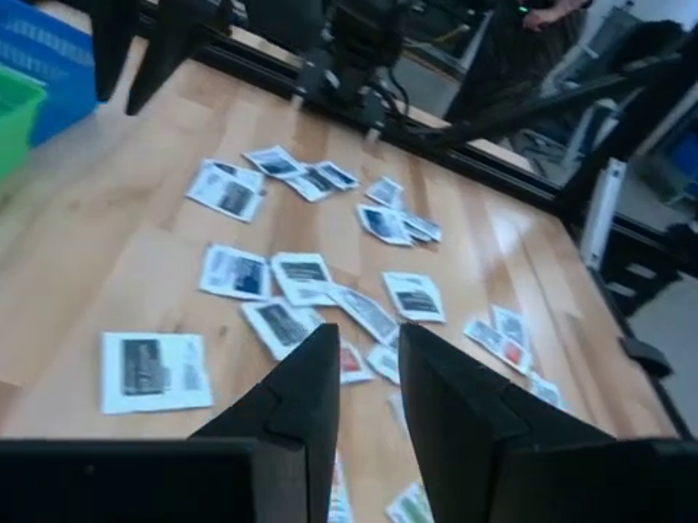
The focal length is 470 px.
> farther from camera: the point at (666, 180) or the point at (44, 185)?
the point at (666, 180)
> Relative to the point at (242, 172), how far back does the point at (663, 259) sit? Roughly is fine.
approximately 30 centimetres
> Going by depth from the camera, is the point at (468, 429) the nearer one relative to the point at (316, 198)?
yep
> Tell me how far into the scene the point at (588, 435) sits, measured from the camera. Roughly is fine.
approximately 6 centimetres
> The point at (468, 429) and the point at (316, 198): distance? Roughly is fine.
approximately 40 centimetres
